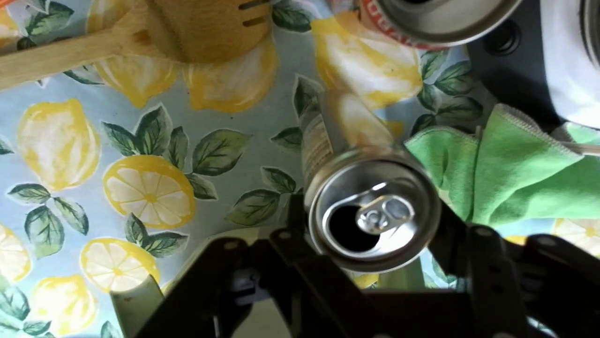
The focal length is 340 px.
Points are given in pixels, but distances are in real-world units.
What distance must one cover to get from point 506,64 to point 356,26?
10.5 centimetres

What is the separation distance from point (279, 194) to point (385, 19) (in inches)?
8.53

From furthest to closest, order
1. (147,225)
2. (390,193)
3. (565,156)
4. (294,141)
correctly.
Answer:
(147,225) > (294,141) > (565,156) > (390,193)

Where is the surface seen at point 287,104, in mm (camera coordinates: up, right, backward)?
(54, -12, -276)

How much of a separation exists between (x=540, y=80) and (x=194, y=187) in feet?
0.911

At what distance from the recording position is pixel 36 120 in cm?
28.9

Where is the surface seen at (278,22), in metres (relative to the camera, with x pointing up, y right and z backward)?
(0.109, -0.017, -0.251)

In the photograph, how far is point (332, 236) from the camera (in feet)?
0.454

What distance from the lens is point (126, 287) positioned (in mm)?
360

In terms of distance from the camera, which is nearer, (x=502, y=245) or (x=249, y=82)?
(x=502, y=245)

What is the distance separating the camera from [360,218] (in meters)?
0.135

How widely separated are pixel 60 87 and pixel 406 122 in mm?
280

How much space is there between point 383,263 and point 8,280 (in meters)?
0.409

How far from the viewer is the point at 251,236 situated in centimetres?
32.4

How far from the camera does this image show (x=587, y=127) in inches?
9.65

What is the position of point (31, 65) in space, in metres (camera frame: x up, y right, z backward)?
(0.082, -0.208, -0.264)

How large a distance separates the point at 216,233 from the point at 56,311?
21.2 centimetres

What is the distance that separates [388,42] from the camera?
25.2 centimetres

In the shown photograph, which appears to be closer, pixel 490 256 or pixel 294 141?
pixel 490 256

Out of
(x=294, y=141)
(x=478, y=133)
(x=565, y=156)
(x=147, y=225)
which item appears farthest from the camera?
(x=147, y=225)

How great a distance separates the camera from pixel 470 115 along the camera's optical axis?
0.271 m

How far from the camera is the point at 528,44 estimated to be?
216mm

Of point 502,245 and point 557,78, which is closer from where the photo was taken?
point 502,245
